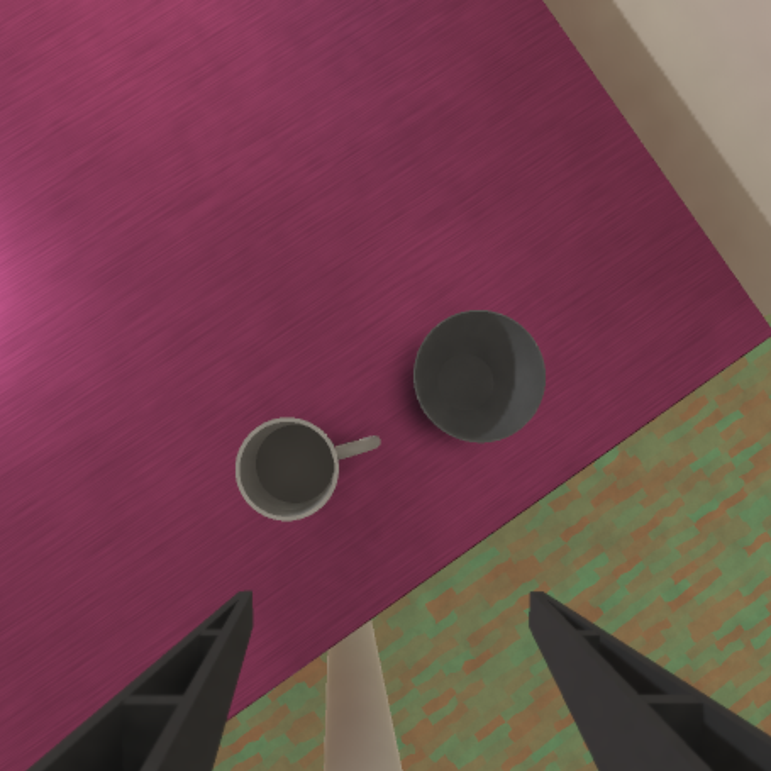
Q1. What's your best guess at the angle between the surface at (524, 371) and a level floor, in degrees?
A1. 63

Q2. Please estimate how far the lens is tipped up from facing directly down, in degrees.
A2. 7

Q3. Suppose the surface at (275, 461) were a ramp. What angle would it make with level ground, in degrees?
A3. 0

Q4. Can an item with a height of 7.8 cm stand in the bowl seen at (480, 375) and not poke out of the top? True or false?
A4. false

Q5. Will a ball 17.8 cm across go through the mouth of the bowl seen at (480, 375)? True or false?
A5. false

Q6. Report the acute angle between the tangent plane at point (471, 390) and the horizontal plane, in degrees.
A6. 0

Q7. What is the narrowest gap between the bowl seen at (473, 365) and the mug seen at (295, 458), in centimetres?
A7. 4.2

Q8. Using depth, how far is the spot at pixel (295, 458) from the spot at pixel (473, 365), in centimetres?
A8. 17.9

